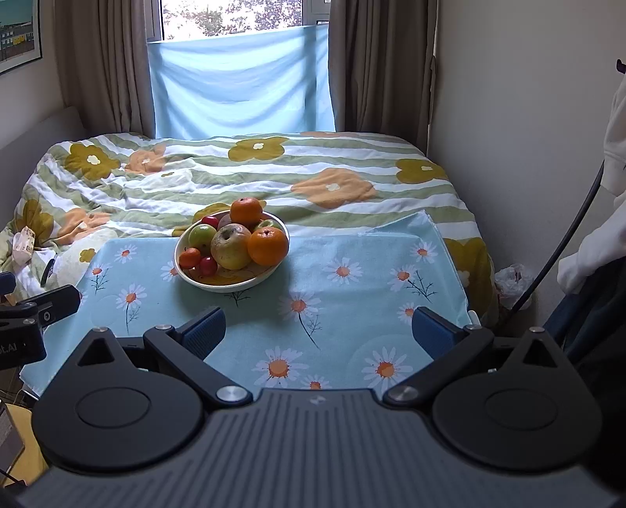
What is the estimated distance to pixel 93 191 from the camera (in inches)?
39.46

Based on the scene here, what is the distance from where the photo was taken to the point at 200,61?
1.37 m

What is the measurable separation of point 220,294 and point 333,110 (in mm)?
1405

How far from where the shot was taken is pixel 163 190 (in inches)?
40.61

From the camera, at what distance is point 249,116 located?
160.4cm

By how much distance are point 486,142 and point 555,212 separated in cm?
44.0

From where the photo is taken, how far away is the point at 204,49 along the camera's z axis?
52.10 inches

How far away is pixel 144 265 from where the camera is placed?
0.47 m

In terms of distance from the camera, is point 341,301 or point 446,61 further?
point 446,61

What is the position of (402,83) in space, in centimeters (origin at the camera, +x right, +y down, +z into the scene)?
(46.5, -84.7, 136.7)

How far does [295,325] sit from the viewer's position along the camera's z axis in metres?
0.39

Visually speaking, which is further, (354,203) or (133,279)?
(354,203)

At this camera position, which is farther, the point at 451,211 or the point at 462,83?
the point at 462,83

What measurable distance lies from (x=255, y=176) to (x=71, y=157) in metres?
0.96

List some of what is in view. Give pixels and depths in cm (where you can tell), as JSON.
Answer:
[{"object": "daisy-print blue cloth", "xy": [344, 296], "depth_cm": 42.7}, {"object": "green apple", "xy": [202, 235], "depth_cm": 46.0}, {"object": "large yellowish apple", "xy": [231, 245], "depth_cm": 42.1}, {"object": "flowered quilt", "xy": [273, 172], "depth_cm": 111.0}, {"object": "black cable", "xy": [568, 234]}]

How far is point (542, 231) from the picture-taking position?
682 millimetres

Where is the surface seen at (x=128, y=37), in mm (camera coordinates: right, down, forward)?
(-1033, -1121, 1059)

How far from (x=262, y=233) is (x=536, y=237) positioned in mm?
816
